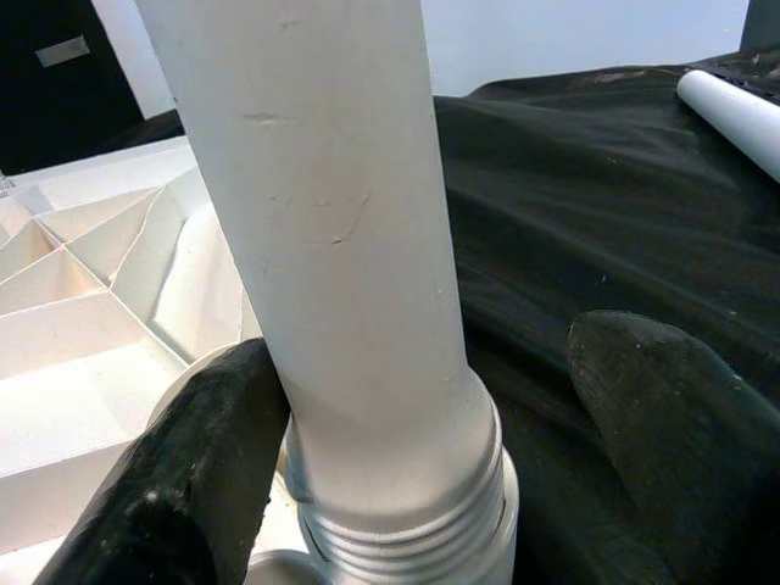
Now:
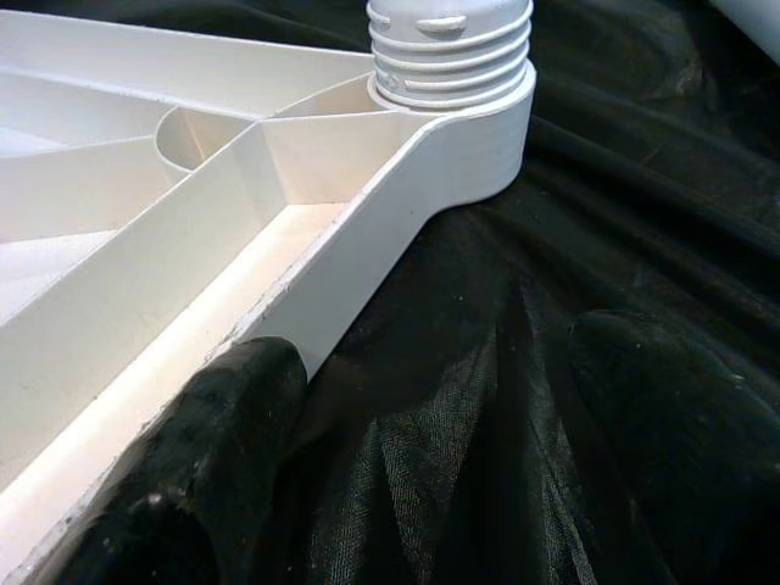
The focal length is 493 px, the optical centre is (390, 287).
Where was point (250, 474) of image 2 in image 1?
on the gripper
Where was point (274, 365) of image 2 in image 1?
on the gripper
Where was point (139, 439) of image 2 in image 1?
on the gripper
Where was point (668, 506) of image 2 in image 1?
on the gripper
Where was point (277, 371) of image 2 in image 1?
on the gripper
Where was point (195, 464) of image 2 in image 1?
on the gripper
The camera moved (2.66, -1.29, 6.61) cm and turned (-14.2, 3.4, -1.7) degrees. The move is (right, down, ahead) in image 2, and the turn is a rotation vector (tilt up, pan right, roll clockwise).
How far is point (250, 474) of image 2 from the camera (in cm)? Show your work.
Same point in image 1: it moves with the camera, so can't triangulate
Depth by eye ≈ 7.0 cm
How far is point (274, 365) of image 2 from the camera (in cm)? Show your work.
Same point in image 1: it moves with the camera, so can't triangulate
Depth by eye ≈ 8.4 cm
